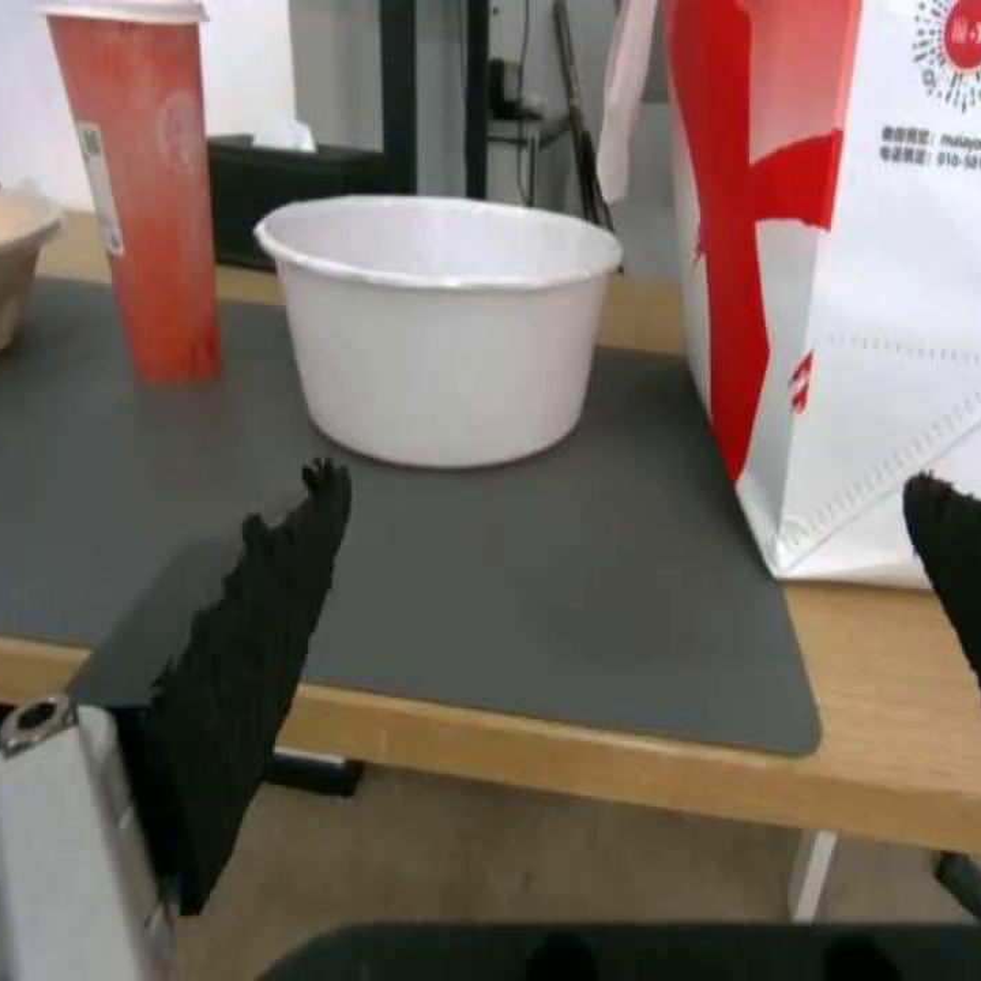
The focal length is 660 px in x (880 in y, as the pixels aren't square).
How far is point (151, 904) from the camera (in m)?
0.070
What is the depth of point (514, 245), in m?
0.541
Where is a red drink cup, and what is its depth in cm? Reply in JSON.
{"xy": [127, 52], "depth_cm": 38.7}
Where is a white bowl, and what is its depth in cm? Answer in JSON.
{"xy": [444, 315], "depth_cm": 34.7}
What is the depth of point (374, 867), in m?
1.136
